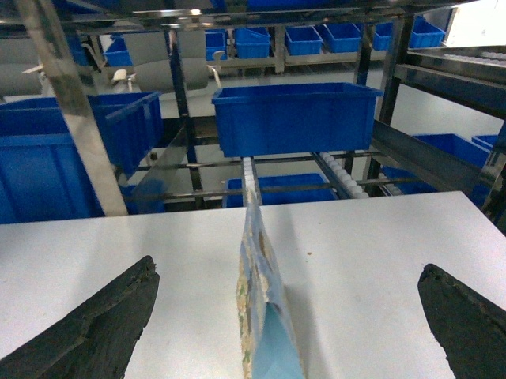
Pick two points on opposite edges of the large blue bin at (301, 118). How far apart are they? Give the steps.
Real span: about 44.9 cm
Edges: (216, 123), (373, 114)
Span in the image = sqrt((373 - 216)^2 + (123 - 114)^2) = 157 px
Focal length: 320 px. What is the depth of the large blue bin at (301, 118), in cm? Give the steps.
Distance = focal length * real span / span in the image = 320 * 44.9 / 157 = 91.5 cm
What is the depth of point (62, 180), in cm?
54.4
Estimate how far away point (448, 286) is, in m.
0.09
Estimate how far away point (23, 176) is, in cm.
53.7
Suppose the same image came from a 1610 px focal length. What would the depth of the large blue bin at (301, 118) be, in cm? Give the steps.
Distance = focal length * real span / span in the image = 1610 * 44.9 / 157 = 460.4 cm
